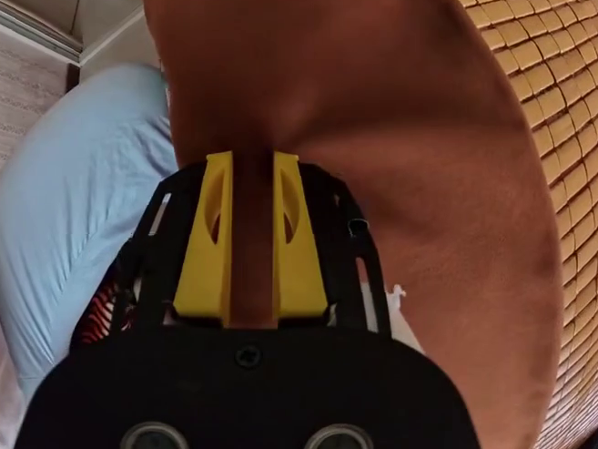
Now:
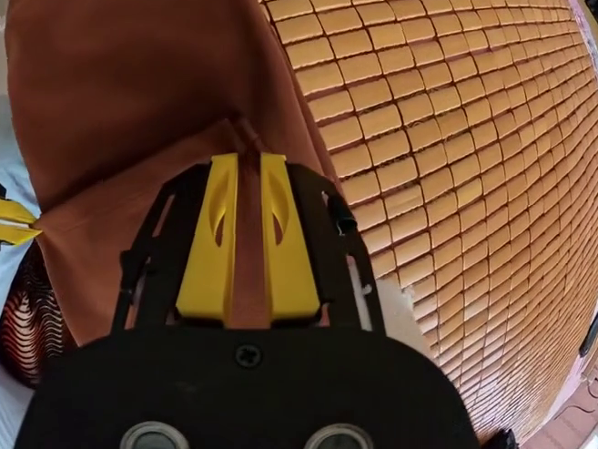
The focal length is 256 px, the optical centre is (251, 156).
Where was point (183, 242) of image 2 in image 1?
on the gripper
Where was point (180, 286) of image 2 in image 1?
on the gripper
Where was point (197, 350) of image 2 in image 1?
on the gripper
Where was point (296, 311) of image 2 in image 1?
on the gripper
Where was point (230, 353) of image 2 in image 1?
on the gripper
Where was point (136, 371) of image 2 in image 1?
on the gripper
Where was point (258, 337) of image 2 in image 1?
on the gripper
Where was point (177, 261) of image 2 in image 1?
on the gripper
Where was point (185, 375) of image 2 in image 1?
on the gripper
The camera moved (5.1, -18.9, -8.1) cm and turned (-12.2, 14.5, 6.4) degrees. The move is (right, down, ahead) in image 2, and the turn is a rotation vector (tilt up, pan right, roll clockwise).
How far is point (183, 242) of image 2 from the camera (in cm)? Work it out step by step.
Match in image 1: it moves with the camera, so can't triangulate
Estimated depth ≈ 7.6 cm
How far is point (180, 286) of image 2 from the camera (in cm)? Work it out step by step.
Match in image 1: it moves with the camera, so can't triangulate
Estimated depth ≈ 6.4 cm
